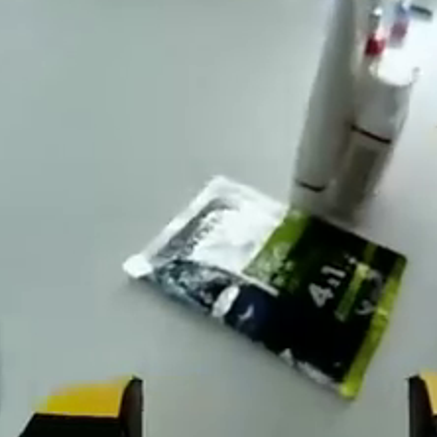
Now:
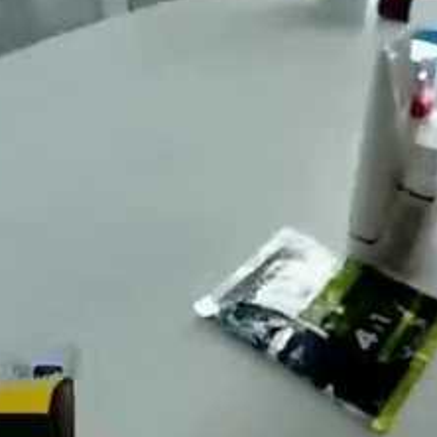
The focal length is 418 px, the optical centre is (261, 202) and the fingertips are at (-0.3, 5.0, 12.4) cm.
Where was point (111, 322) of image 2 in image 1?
[32, 291]
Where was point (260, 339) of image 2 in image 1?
[202, 300]
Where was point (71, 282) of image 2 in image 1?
out of view
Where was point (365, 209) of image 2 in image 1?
[314, 154]
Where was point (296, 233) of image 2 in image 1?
[230, 182]
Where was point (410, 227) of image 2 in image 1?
[361, 172]
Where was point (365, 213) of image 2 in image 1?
[314, 158]
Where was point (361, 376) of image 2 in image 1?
[319, 338]
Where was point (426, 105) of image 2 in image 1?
[379, 43]
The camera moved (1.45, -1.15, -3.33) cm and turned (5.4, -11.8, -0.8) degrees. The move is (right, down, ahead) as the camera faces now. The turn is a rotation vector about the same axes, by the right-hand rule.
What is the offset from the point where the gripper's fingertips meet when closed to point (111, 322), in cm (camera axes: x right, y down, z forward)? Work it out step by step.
Match in image 1: (32, 291)
Lens distortion: too large to triangulate
Depth ≈ 29.2 cm
Right of the camera ≈ -11.3 cm
Down from the camera ≈ 9.1 cm
From the fingertips = (right, down, depth) − fingertips = (-11.3, 9.1, 29.2) − (-0.3, 5.0, 12.4) = (-11.0, 4.1, 16.8) cm
Between the fingers? no
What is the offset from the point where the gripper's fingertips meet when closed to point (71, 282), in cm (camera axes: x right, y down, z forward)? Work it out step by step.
Match in image 1: out of view, so can't triangulate
Depth ≈ 32.1 cm
Right of the camera ≈ -16.0 cm
Down from the camera ≈ 6.8 cm
From the fingertips = (right, down, depth) − fingertips = (-16.0, 6.8, 32.1) − (-0.3, 5.0, 12.4) = (-15.7, 1.8, 19.7) cm
Between the fingers? no
